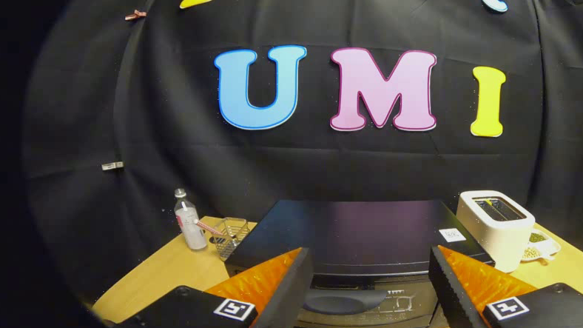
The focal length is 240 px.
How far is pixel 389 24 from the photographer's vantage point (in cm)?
64.5

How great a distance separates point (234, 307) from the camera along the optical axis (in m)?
0.08

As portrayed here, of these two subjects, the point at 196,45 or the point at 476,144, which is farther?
the point at 196,45

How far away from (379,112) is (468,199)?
422 millimetres

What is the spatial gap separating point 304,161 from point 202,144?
0.36 m

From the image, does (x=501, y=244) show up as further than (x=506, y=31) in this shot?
No

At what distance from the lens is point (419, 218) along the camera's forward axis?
0.32 m

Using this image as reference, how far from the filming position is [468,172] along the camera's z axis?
2.275ft

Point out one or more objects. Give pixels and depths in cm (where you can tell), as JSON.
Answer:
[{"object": "small plate", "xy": [541, 245], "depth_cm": 30.5}, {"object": "long dark handle", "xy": [344, 300], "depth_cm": 19.6}, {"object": "clear wire-like basket", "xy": [231, 234]}, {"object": "small white sticker", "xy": [451, 235], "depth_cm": 25.3}, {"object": "white pop-up toaster", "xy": [497, 226], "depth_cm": 29.1}, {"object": "toaster oven", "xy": [362, 238], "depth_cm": 28.8}]

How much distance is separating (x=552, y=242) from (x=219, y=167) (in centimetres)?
101.9

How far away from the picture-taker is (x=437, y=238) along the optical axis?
0.25m

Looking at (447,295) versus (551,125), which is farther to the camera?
(551,125)

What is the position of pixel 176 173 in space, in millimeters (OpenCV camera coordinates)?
(-440, 45, 836)

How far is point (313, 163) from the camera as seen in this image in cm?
77.5

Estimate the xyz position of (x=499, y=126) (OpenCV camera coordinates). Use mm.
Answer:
(750, -155, 638)

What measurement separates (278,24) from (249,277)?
84.5 centimetres

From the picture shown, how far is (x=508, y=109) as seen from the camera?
2.021 ft

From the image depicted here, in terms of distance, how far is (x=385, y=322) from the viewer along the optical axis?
0.794ft
